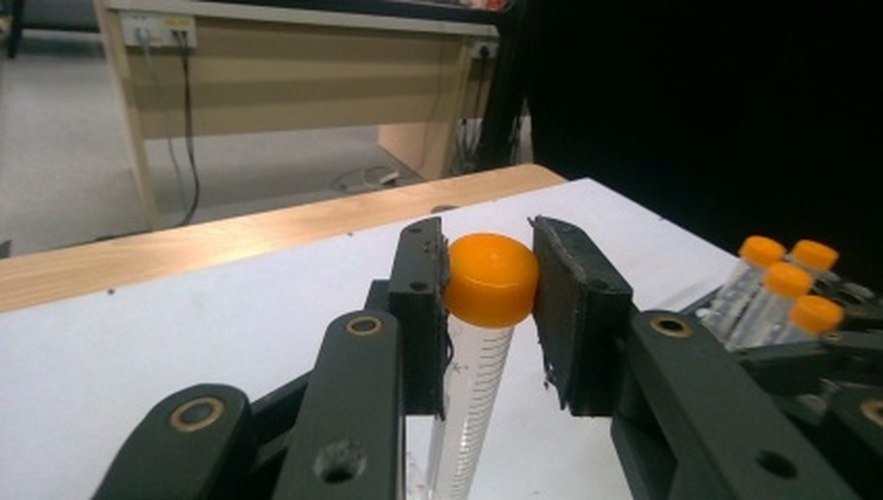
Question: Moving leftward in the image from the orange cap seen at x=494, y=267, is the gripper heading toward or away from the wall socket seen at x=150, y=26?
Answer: toward

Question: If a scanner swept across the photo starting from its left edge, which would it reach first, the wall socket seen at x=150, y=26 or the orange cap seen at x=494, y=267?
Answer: the wall socket

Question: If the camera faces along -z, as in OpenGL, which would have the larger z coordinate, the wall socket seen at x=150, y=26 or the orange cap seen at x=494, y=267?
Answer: the orange cap

